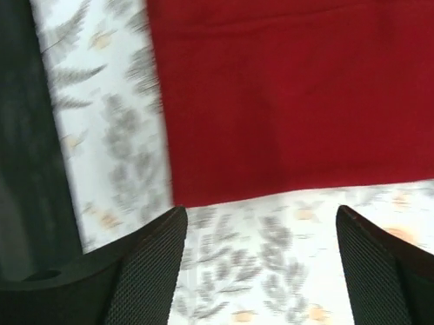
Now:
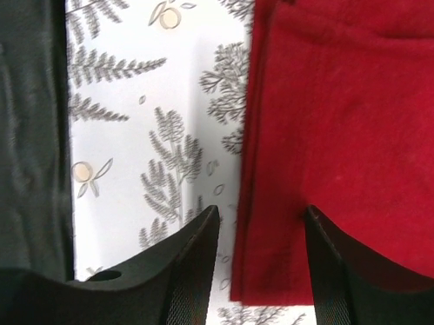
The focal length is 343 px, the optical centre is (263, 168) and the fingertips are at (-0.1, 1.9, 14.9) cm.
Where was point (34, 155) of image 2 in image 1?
[42, 138]
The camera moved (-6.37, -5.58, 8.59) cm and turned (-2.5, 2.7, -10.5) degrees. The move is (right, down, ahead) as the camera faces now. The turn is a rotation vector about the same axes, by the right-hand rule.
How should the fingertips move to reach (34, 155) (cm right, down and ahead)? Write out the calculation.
Same point in image 1: (42, 138)
Lens distortion: small
Without the rotation = (42, 138) rotated by (2.5, -2.7, 10.5) degrees = (28, 79)
Shift in y = 79 − 155 = -76 px
Pixels from centre = 79 − 168 = -89 px
Depth = (focal length × move down − pixels from centre × move ahead) / shift = (343 × (-5.58) − (-89) × 8.59) / (-76) = (-1913.94 − (-764.51)) / (-76) = -1149.43 / (-76) = 15.1 cm
Right of the camera ≈ -10.3 cm
Down from the camera ≈ -0.6 cm
Offset = (right, down, depth) − fingertips = (-10.3, -0.6, 15.1) − (-0.1, 1.9, 14.9) = (-10.2, -2.5, 0.2) cm
Between the fingers? no
